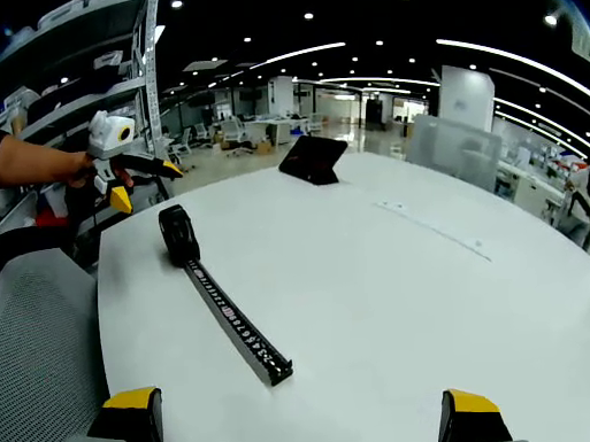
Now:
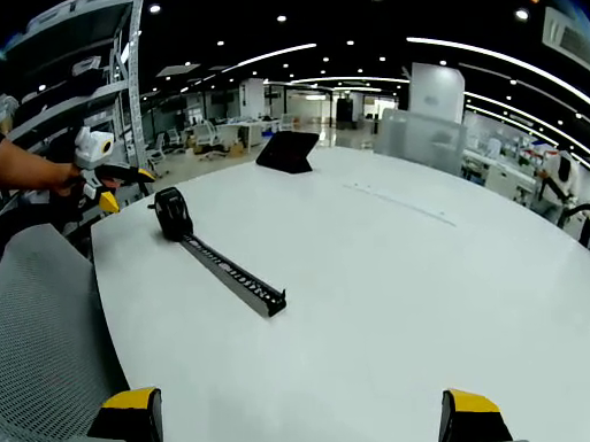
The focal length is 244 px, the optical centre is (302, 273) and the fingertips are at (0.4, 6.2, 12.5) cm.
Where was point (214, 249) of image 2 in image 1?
[219, 285]
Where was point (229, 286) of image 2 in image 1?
[230, 336]
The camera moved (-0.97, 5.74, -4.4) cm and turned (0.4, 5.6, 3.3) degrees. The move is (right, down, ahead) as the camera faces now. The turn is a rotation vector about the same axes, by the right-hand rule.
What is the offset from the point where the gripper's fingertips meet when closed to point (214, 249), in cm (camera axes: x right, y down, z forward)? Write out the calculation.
In image 1: (219, 285)
Lens distortion: small
Corrected for the turn = (219, 285) rotated by (-0.4, -5.6, -3.3) degrees = (192, 293)
Disparity in y = 293 - 249 = 44 px
Pixels from centre = 293 - 273 = 20 px
Depth = (focal length * move down - pixels from centre * move ahead) / disparity = (244 * 5.74 - 20 * (-4.4)) / 44 = (1400.56 - (-88)) / 44 = 1488.56 / 44 = 33.8 cm
Right of the camera: about -12.8 cm
Down from the camera: about -3.5 cm
Offset = (right, down, depth) - fingertips = (-12.8, -3.5, 33.8) - (0.4, 6.2, 12.5) = (-13.2, -9.7, 21.3) cm
Between the fingers? no
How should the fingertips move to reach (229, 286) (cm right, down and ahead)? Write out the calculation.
In image 1: (230, 336)
Lens distortion: small
Corrected for the turn = (230, 336) rotated by (-0.4, -5.6, -3.3) degrees = (207, 345)
Disparity in y = 345 - 286 = 59 px
Pixels from centre = 345 - 273 = 72 px
Depth = (focal length * move down - pixels from centre * move ahead) / disparity = (244 * 5.74 - 72 * (-4.4)) / 59 = (1400.56 - (-316.8)) / 59 = 1717.36 / 59 = 29.1 cm
Right of the camera: about -9.0 cm
Down from the camera: about 1.6 cm
Offset = (right, down, depth) - fingertips = (-9.0, 1.6, 29.1) - (0.4, 6.2, 12.5) = (-9.4, -4.6, 16.6) cm
Between the fingers? no
